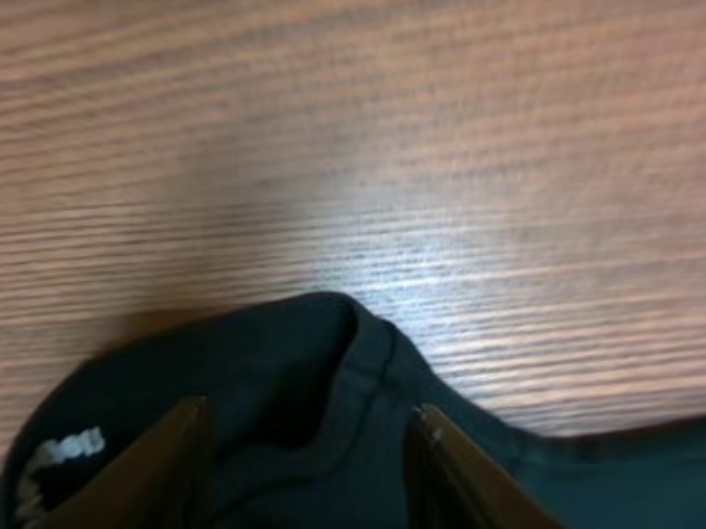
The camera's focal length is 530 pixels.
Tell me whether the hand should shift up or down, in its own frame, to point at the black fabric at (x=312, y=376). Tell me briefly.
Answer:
It's down in the gripper's frame.
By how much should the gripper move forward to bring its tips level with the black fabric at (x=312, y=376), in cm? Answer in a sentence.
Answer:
The black fabric at (x=312, y=376) lies ahead of the gripper tips, along the gripper axis, by 6.7 cm.
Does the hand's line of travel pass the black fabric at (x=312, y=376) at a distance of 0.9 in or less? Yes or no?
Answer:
No.
